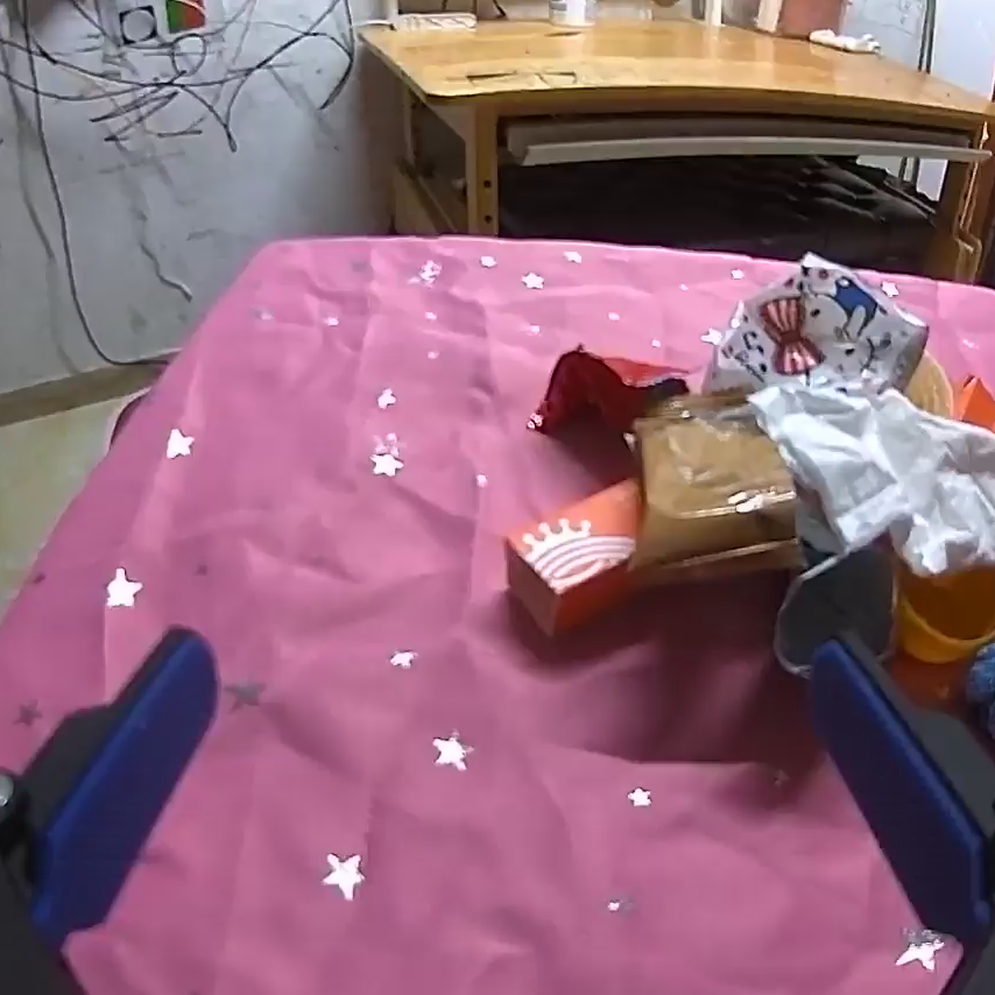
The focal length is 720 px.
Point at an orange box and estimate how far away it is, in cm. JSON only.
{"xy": [565, 565], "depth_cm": 18.4}
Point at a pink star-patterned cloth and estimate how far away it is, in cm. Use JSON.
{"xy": [468, 881], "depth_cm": 14.0}
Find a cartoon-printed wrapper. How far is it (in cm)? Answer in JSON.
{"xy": [818, 323], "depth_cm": 23.6}
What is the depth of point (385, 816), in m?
0.15
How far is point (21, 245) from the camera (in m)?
1.23
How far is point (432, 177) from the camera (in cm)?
126.9
